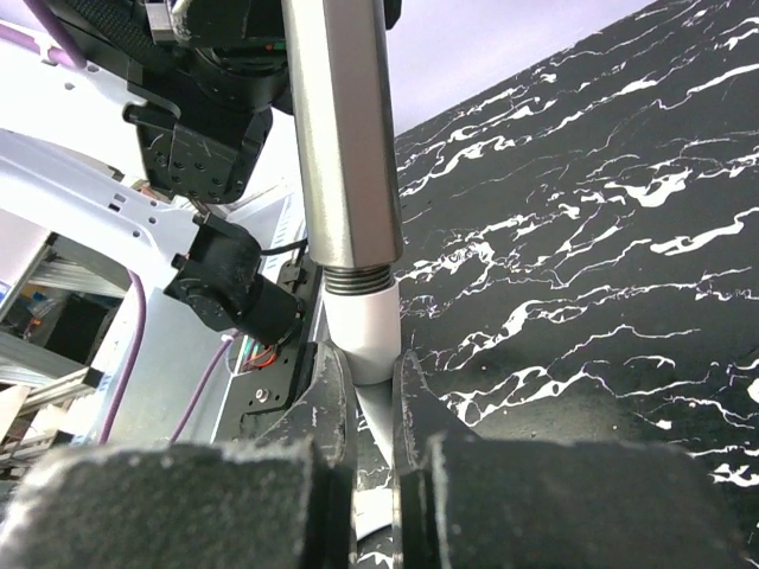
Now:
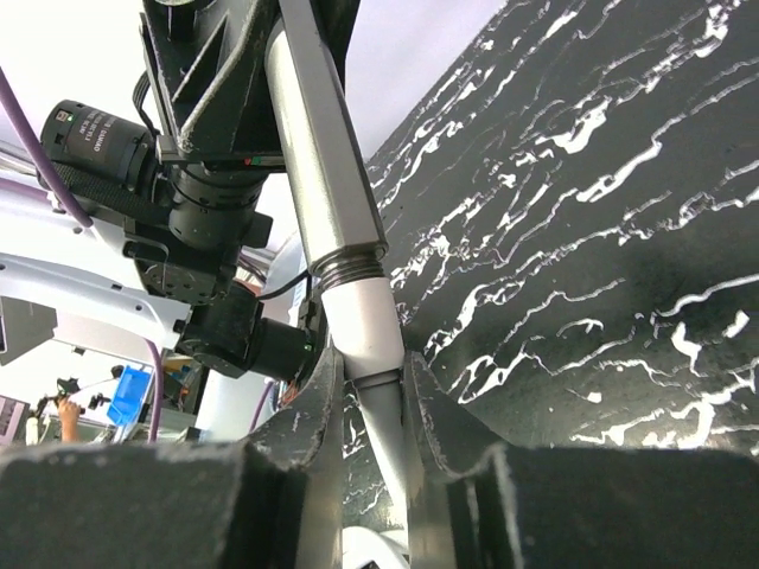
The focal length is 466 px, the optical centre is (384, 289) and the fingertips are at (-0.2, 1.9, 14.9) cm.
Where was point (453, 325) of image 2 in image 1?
[498, 330]
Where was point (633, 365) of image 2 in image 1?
[706, 404]
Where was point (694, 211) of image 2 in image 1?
out of view
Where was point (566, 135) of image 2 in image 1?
[640, 189]
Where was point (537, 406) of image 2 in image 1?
[598, 422]
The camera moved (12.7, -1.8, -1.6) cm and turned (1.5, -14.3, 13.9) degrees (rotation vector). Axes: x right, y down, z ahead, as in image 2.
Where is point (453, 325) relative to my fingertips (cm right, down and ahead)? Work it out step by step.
Match in image 1: (498, 330)
Lens distortion: small
Corrected for the turn = (498, 330) rotated by (-1.5, 14.3, -13.9) degrees = (641, 300)
Shift in x = 641 - 453 = 188 px
Pixels from centre = 641 - 384 = 257 px
Depth = (focal length × move right - pixels from centre × move ahead) / shift = (466 × 12.7 - 257 × (-1.6)) / 188 = (5918.2 - (-411.2)) / 188 = 6329.4 / 188 = 33.7 cm
Right of the camera = (x - centre x) × depth / focal length = (453 - 384) × 33.7 / 466 = 5.0 cm
Down from the camera = (y - centre y) × depth / focal length = (325 - 289) × 33.7 / 466 = 2.6 cm
Offset = (right, down, depth) - fingertips = (5.0, 2.6, 33.7) - (-0.2, 1.9, 14.9) = (5.2, 0.7, 18.8) cm
Between the fingers? no
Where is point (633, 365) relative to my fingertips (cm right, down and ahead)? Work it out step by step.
Match in image 1: (706, 404)
Lens distortion: small
Corrected for the turn = (706, 404) rotated by (-1.5, 14.3, -13.9) degrees = (949, 330)
Shift in x = 949 - 633 = 316 px
Pixels from centre = 949 - 384 = 565 px
Depth = (focal length × move right - pixels from centre × move ahead) / shift = (466 × 12.7 - 565 × (-1.6)) / 316 = (5918.2 - (-904)) / 316 = 6822.2 / 316 = 21.6 cm
Right of the camera ≈ 11.7 cm
Down from the camera ≈ 3.6 cm
Offset = (right, down, depth) - fingertips = (11.7, 3.6, 21.6) - (-0.2, 1.9, 14.9) = (11.9, 1.7, 6.7) cm
Between the fingers? no
